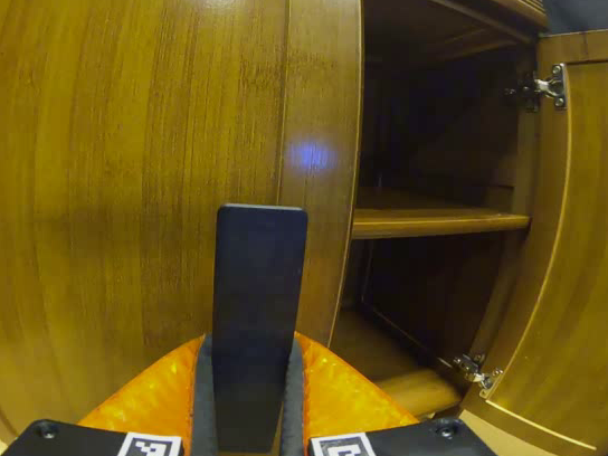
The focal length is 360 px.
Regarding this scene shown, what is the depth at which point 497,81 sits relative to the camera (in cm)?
36.0

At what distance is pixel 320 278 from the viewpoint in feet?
0.522

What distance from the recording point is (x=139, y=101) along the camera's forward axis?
142 millimetres

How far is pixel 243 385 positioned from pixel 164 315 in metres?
0.072

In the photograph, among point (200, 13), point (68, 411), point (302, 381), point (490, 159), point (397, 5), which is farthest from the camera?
point (490, 159)

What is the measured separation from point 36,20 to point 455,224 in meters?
0.337

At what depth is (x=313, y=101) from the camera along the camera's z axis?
5.74 inches

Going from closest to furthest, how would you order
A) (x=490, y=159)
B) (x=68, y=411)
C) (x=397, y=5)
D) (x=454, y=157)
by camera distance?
1. (x=68, y=411)
2. (x=397, y=5)
3. (x=490, y=159)
4. (x=454, y=157)

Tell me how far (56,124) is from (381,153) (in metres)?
0.556

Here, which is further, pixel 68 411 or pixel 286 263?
pixel 68 411

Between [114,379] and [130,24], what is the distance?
0.229 meters

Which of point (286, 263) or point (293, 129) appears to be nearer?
point (286, 263)

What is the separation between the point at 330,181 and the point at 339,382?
0.303ft

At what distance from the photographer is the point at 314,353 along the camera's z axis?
0.125 meters

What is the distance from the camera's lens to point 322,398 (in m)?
0.096

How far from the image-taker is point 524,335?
0.338 metres

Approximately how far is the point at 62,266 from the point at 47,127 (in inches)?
3.23

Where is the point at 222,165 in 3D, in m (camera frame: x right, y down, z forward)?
(-0.037, -0.032, 0.158)

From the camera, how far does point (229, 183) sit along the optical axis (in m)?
0.160

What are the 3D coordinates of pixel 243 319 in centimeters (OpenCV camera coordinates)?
(-2.0, 3.7, 12.1)

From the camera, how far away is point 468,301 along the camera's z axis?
1.446ft

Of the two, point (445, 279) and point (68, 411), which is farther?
point (445, 279)

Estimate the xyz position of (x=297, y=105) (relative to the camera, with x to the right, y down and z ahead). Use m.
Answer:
(-0.002, -0.060, 0.146)
